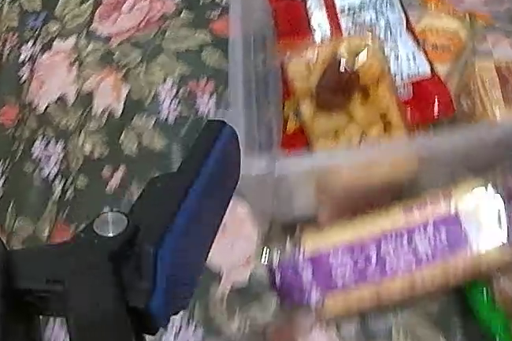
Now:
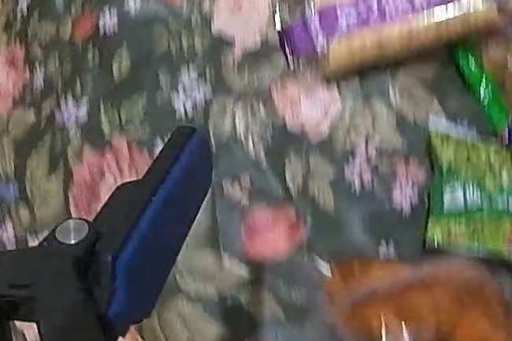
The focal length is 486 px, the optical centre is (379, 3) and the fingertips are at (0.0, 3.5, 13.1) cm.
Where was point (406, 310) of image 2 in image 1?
out of view
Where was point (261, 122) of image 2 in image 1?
out of view
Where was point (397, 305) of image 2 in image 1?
out of view
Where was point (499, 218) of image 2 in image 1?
out of view
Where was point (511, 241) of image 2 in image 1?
out of view
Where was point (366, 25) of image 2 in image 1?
[364, 278]
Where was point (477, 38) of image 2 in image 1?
[488, 277]
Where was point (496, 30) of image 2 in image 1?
[509, 267]
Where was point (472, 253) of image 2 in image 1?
out of view
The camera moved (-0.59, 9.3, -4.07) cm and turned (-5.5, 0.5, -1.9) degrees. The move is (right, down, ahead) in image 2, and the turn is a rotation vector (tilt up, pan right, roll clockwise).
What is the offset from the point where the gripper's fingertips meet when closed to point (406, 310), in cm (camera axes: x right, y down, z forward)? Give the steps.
Same point in image 1: out of view, so can't triangulate
Estimated depth ≈ 13.8 cm
Right of the camera ≈ 0.9 cm
Down from the camera ≈ 10.3 cm
Offset = (right, down, depth) − fingertips = (0.9, 10.3, 13.8) − (0.0, 3.5, 13.1) = (0.9, 6.8, 0.7) cm
Between the fingers? no
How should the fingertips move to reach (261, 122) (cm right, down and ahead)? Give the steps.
Same point in image 1: out of view, so can't triangulate
Estimated depth ≈ 22.7 cm
Right of the camera ≈ -5.8 cm
Down from the camera ≈ 5.8 cm
Offset = (right, down, depth) − fingertips = (-5.8, 5.8, 22.7) − (0.0, 3.5, 13.1) = (-5.8, 2.3, 9.6) cm
Between the fingers? no
